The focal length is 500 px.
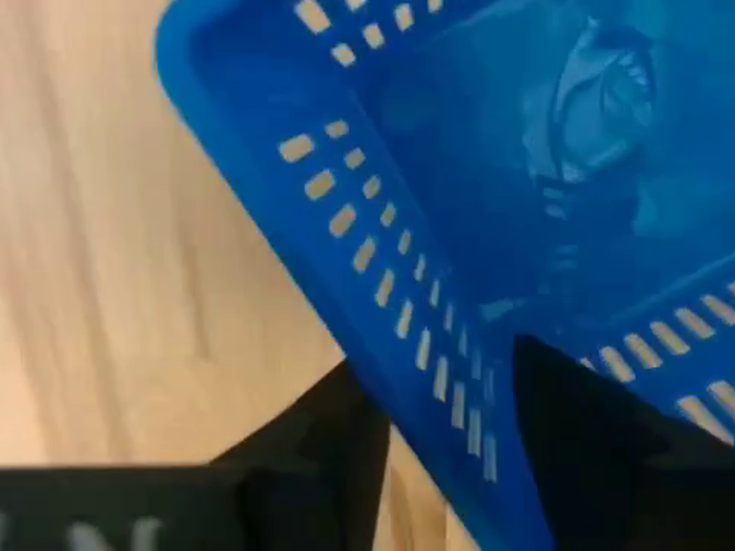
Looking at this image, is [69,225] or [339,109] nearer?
[339,109]

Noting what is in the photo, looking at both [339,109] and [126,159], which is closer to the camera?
[339,109]

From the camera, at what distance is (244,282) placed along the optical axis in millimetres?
135

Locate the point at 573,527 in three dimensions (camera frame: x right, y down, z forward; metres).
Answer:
(0.031, 0.038, 0.072)

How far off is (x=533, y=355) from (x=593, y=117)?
0.213ft

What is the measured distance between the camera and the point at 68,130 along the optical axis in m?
0.126

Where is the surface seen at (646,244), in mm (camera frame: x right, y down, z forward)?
(74, -8, 125)

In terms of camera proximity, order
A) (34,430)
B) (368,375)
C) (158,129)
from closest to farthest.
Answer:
(368,375) < (158,129) < (34,430)

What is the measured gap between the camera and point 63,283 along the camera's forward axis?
0.138 m

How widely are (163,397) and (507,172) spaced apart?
11.3cm

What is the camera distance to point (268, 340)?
13.9cm

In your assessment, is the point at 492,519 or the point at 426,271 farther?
the point at 426,271

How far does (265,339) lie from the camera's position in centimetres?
13.9

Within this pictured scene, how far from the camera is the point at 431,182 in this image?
12.2cm

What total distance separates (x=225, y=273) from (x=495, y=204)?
7.2cm

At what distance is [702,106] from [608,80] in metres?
0.025

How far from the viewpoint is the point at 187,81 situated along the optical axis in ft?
0.210

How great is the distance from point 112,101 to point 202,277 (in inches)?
1.84

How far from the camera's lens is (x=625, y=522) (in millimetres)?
57

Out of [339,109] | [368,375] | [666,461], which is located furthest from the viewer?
[339,109]

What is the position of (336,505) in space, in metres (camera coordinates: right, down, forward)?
(-0.004, 0.027, 0.059)

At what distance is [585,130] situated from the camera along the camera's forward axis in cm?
11.6

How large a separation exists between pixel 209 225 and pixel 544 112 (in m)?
0.088
